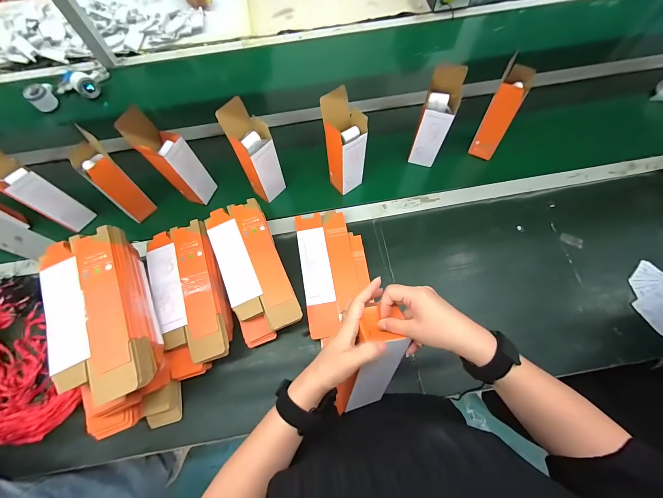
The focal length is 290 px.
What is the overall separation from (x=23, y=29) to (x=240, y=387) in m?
1.406

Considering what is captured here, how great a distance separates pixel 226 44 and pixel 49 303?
93.6cm

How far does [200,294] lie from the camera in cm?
55.0

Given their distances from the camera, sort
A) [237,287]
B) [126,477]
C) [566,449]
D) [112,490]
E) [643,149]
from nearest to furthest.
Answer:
[566,449], [237,287], [112,490], [126,477], [643,149]

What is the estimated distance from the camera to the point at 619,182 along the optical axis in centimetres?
74.6

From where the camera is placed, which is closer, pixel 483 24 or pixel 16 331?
pixel 16 331

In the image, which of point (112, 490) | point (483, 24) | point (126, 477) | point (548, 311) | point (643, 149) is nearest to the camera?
point (548, 311)

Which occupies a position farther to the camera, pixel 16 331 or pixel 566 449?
pixel 16 331

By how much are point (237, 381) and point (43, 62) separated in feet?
4.123

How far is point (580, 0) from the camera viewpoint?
40.55 inches

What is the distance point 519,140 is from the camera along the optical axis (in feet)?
4.169

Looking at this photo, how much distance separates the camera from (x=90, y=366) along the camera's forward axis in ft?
1.368

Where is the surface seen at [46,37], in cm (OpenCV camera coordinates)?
(-96.9, -71.9, 98.7)

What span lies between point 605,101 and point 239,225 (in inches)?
51.28

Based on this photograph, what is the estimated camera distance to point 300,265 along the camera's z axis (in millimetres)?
638

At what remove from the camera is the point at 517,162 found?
132.3 centimetres

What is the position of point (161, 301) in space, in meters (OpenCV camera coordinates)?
(-0.324, 0.101, 0.555)

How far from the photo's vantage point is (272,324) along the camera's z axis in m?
0.538

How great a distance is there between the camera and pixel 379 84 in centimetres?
180.5

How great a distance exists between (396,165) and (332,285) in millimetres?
478

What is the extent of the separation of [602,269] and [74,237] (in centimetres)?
105.2

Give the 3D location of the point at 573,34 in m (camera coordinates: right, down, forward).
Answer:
(0.968, -0.858, 1.162)

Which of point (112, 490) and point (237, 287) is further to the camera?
point (112, 490)
